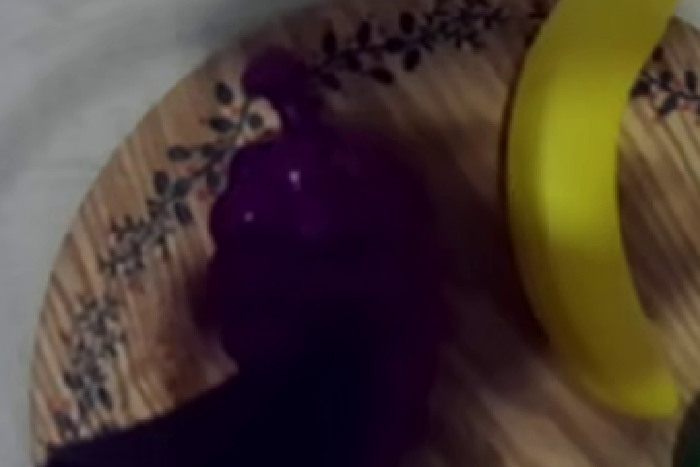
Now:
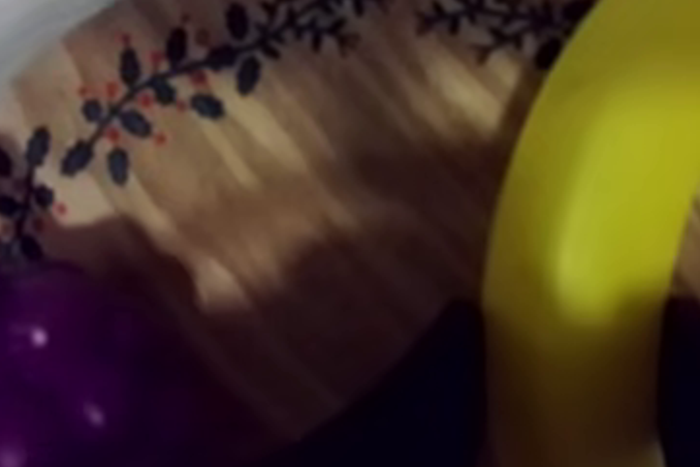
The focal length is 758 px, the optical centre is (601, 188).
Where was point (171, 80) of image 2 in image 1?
[359, 55]
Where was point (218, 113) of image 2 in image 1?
[389, 81]
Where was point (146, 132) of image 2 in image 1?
[337, 88]
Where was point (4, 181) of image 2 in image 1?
[224, 108]
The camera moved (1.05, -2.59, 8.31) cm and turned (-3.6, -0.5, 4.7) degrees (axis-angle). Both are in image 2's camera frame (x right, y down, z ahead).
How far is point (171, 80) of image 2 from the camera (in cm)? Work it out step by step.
Match in image 1: (359, 55)
Lens distortion: too large to triangulate
Depth ≈ 13.1 cm
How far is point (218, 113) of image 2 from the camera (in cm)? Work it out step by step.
Match in image 1: (389, 81)
Lens distortion: too large to triangulate
Depth ≈ 13.5 cm
